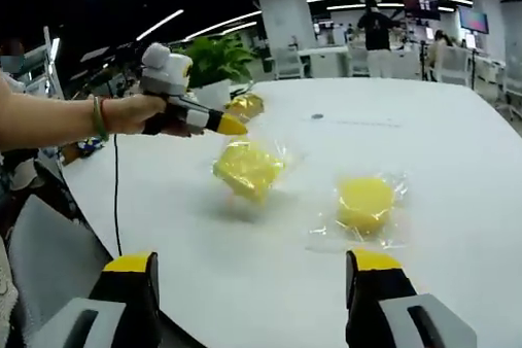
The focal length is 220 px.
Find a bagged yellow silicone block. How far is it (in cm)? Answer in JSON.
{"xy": [249, 169], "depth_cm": 33.7}
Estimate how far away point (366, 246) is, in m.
0.226
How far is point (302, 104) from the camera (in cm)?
75.6
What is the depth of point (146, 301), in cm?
6.8
